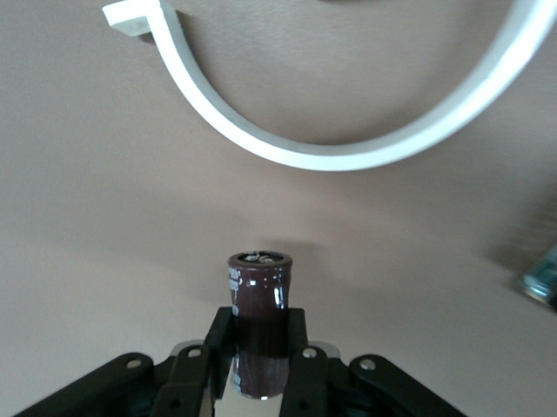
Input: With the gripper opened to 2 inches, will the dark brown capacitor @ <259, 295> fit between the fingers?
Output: yep
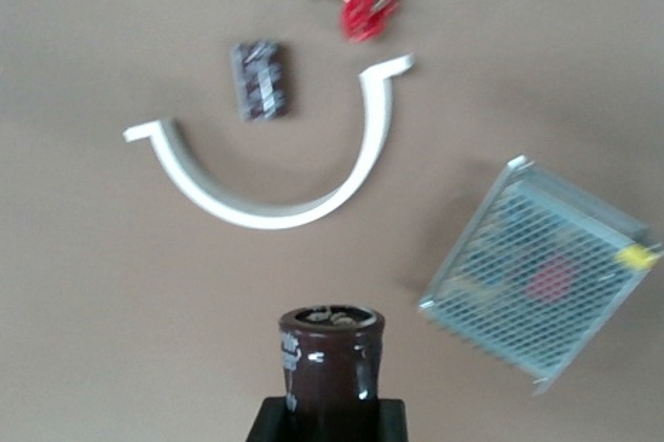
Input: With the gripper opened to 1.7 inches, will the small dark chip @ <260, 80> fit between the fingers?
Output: yep
